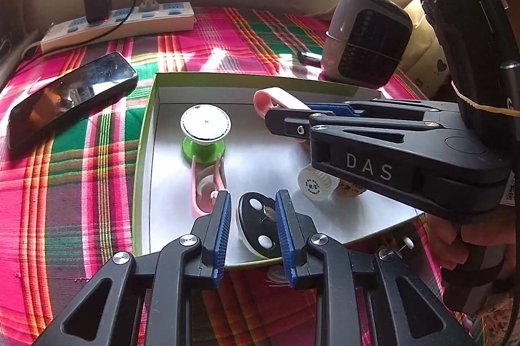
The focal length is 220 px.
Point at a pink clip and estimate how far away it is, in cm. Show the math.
Location: (208, 181)
Opposite edges: (191, 186), (225, 186)
Apparent span = 225 - 191 = 34 px
Physical span ≈ 2.3 cm
Distance from the camera = focal length × physical span / apparent span = 220 × 2.3 / 34 = 14.9 cm
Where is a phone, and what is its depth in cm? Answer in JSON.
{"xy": [99, 83], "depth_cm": 18.3}
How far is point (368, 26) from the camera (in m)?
0.212
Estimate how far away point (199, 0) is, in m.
0.398
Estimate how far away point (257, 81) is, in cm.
19.3
